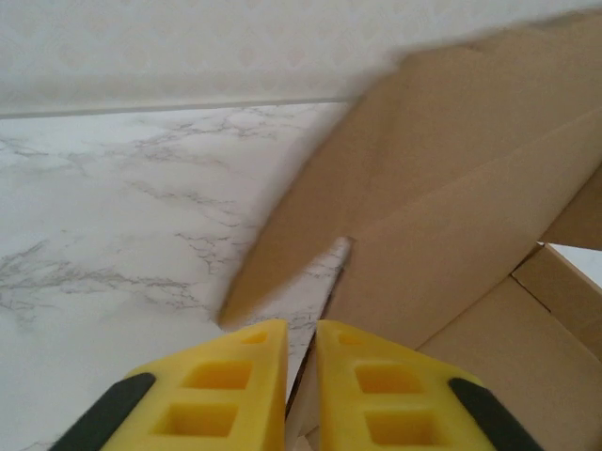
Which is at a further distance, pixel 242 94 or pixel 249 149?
pixel 242 94

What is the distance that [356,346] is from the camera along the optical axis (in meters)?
0.076

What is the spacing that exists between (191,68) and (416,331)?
1.266 ft

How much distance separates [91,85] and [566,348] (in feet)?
1.829

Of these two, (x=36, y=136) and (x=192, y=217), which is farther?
(x=36, y=136)

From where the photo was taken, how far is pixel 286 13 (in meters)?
0.423

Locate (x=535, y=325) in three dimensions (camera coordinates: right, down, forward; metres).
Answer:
(0.215, 0.093, 0.333)

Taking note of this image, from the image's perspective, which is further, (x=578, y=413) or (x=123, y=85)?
(x=123, y=85)

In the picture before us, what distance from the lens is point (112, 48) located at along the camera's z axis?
0.395 meters

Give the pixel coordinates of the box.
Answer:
(451, 235)

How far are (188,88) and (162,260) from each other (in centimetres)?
24.9

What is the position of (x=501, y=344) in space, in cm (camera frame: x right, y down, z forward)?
(17.5, 10.4, 31.6)

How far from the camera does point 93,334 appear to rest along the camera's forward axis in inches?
10.59

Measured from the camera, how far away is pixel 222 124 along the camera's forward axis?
1.446 ft

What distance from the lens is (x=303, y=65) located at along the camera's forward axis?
0.486 meters

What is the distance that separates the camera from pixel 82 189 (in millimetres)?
348

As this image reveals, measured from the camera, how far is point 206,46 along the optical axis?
0.426 m

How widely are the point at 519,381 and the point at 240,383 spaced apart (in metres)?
0.314
